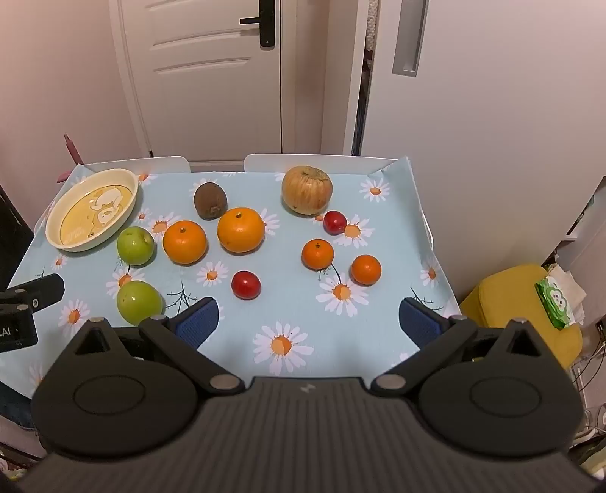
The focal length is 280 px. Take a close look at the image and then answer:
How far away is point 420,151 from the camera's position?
0.53 m

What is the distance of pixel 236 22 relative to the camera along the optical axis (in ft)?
3.04

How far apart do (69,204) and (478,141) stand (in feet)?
2.75

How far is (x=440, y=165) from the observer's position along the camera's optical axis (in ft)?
1.81

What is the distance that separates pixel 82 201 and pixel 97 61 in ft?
3.14

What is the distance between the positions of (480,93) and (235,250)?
51.8cm

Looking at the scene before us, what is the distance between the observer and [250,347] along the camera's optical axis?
275 mm

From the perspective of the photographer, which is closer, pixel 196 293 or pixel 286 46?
pixel 196 293

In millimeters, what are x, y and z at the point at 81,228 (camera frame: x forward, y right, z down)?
(372, -386, -7)

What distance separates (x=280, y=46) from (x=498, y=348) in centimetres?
127.4

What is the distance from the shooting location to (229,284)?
32.8cm

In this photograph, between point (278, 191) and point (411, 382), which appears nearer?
point (411, 382)

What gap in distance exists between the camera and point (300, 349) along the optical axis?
10.84 inches

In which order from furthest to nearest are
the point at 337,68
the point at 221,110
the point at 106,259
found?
1. the point at 221,110
2. the point at 337,68
3. the point at 106,259

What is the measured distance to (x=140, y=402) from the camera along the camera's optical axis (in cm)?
4.3

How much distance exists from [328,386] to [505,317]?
0.82 m

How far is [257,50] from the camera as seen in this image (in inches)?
40.43

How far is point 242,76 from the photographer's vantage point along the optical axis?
3.664ft

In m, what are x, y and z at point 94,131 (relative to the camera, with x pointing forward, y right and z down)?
(0.938, -0.951, -0.453)

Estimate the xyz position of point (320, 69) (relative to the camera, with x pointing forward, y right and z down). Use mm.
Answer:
(1095, 61, -719)

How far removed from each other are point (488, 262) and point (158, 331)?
1.00 meters

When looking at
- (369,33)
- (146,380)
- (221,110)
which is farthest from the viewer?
(221,110)

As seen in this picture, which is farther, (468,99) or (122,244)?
(468,99)
